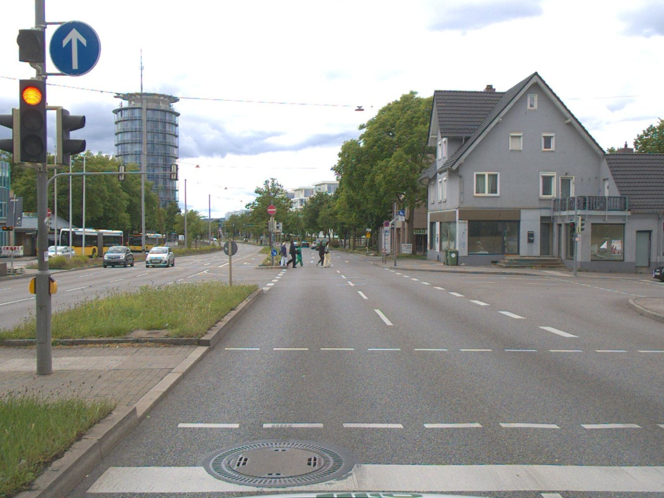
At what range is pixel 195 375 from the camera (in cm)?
787

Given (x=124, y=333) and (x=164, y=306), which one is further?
(x=164, y=306)

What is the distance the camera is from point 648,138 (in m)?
52.2

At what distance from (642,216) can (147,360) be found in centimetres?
3784

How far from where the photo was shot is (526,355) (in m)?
9.66

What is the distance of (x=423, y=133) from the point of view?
58.7 meters

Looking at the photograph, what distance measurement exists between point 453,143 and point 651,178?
1291 centimetres

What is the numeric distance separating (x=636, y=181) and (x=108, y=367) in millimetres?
40511

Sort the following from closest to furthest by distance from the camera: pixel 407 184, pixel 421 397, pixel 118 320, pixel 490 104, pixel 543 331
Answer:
pixel 421 397, pixel 118 320, pixel 543 331, pixel 490 104, pixel 407 184

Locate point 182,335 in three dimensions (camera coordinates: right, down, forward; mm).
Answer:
(-2206, 1218, 9891)

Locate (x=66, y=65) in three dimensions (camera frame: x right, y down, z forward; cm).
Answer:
(-298, -197, 752)

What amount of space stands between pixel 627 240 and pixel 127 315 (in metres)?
35.6

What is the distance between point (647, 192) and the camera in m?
41.0

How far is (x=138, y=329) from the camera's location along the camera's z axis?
10572mm

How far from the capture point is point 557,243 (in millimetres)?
43926

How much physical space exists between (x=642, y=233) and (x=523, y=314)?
29.0 meters

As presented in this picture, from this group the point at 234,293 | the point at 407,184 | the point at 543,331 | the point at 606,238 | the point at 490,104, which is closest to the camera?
the point at 543,331

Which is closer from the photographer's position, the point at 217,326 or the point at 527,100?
the point at 217,326

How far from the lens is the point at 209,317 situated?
11.6 m

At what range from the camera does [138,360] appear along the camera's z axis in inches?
339

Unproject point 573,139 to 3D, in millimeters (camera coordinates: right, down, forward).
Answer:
(15876, -6883, 43963)

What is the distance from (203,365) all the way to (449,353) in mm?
3508

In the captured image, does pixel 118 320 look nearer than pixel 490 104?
Yes
